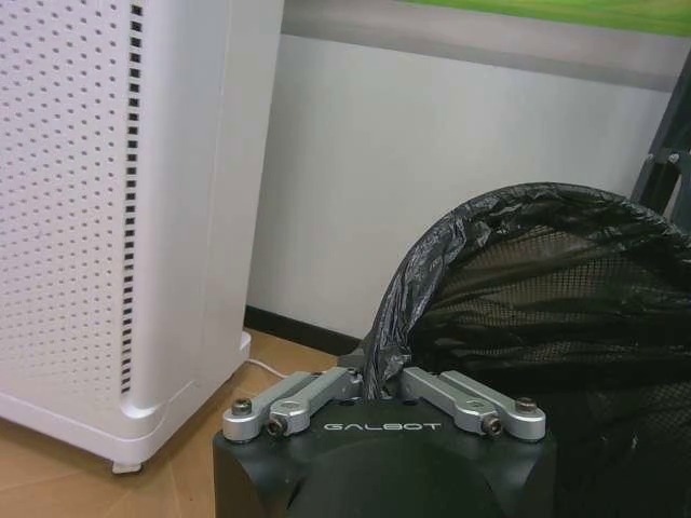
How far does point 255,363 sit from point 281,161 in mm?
451

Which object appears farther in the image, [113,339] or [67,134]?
[113,339]

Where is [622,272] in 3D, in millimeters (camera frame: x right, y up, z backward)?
(154, -4, -238)

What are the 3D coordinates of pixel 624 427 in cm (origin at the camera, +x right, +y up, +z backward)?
(16.3, -9.6, -24.9)

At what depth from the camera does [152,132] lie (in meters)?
0.437

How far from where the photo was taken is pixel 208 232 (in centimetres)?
58.3

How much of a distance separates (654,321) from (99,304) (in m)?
0.537

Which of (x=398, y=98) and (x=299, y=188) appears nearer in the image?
(x=398, y=98)

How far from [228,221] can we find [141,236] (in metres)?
0.170

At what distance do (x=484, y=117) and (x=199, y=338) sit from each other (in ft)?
2.133

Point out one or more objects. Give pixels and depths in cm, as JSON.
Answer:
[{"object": "perforated white appliance", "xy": [120, 206], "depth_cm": 45.8}]

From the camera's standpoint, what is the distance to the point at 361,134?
884 mm

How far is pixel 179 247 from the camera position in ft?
1.708

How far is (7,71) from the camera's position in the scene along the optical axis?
449 millimetres

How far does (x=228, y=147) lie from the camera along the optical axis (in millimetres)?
575

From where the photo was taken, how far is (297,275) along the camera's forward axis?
1013 mm

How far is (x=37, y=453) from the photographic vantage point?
617mm

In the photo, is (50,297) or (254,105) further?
(254,105)
